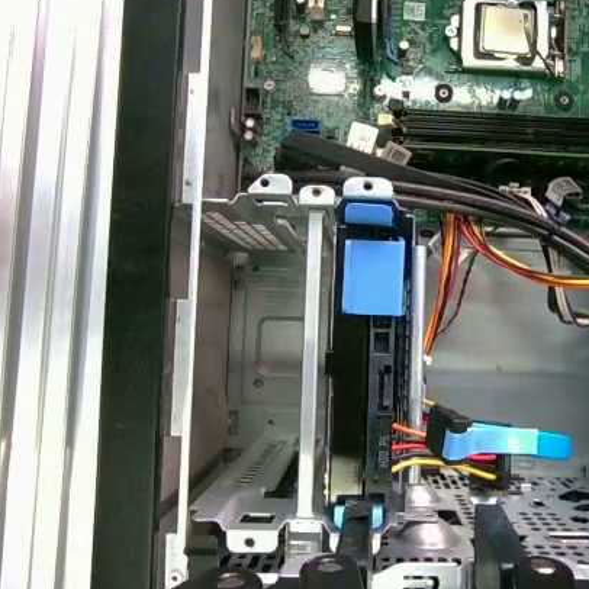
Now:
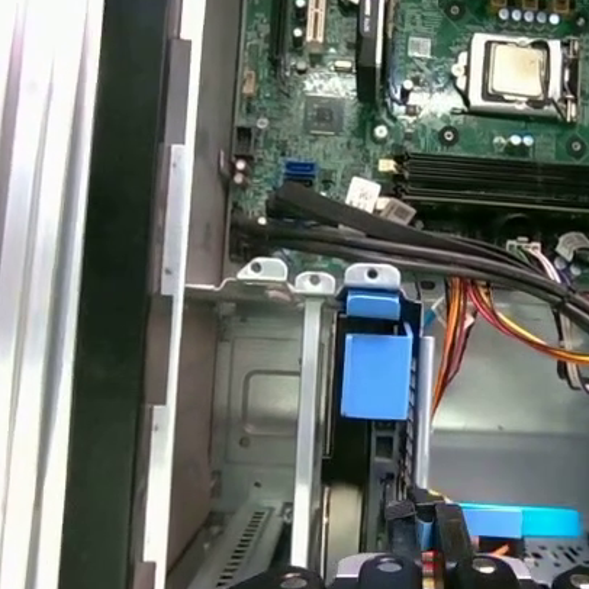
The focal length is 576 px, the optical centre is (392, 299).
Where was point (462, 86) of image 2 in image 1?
[454, 46]
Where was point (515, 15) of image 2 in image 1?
out of view
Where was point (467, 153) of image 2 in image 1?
[461, 108]
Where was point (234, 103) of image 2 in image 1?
[243, 67]
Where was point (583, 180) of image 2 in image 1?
[571, 130]
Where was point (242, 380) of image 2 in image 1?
[256, 326]
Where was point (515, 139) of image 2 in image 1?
[506, 95]
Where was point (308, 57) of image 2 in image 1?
[310, 23]
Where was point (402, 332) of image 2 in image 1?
[396, 239]
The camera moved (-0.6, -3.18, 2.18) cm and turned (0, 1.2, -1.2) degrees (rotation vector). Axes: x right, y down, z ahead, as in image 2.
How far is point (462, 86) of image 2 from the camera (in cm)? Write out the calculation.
Match in image 1: (454, 46)
Lens distortion: small
Without the rotation = (454, 46) rotated by (0, -1.2, 1.2) degrees = (447, 48)
Disparity in y = 48 − 86 = -38 px
Pixels from centre = 48 − 299 = -251 px
Depth = (focal length × move down − pixels from centre × move ahead) / disparity = (576 × (-3.18) − (-251) × 2.18) / (-38) = (-1831.68 − (-547.18)) / (-38) = -1284.5 / (-38) = 33.8 cm
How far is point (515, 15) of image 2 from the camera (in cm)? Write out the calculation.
Match in image 1: out of view, so can't triangulate
Depth ≈ 32.7 cm
